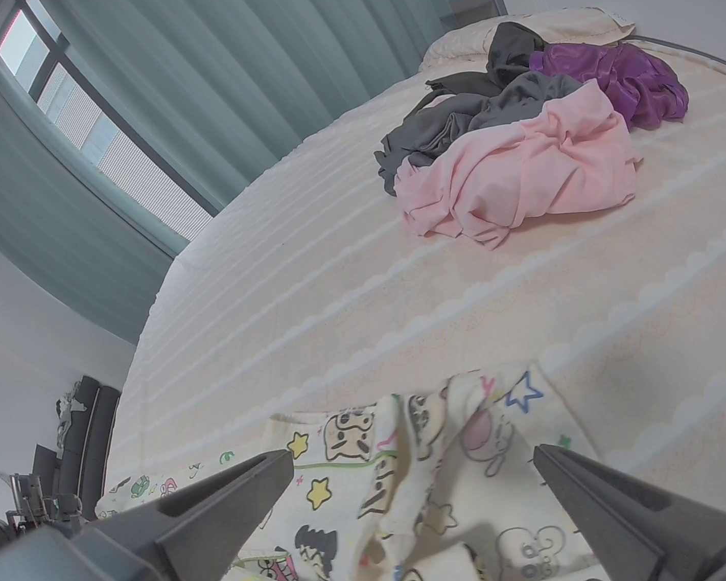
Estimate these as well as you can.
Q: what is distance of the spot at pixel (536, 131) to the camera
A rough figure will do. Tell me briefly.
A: That's 18 cm.
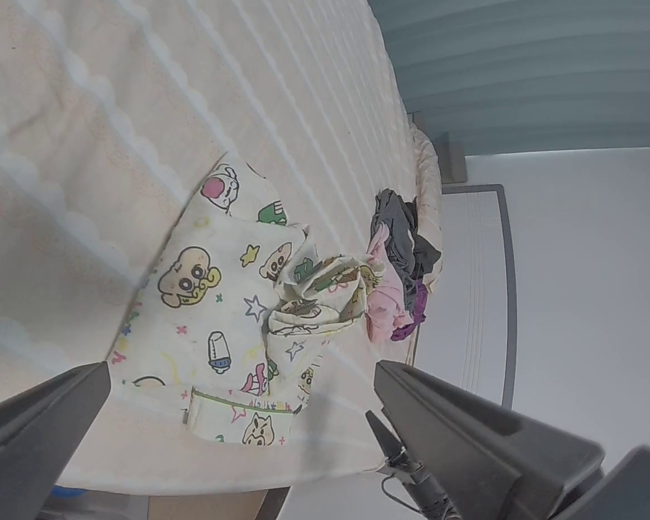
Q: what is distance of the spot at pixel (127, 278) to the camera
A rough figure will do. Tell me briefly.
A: That's 17 cm.
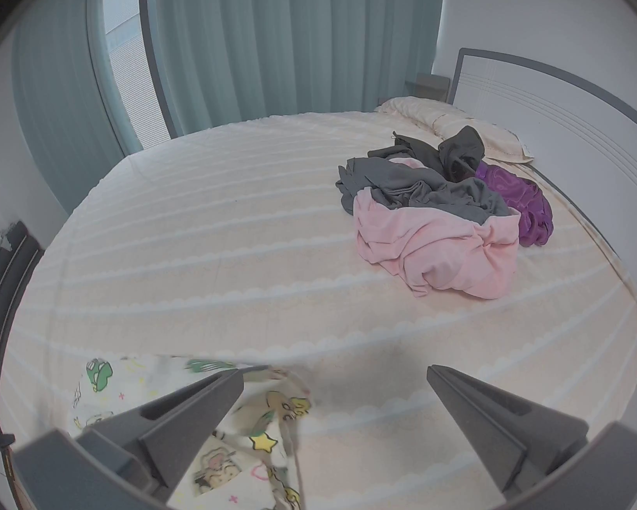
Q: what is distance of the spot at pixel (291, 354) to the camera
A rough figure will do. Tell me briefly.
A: That's 19 cm.
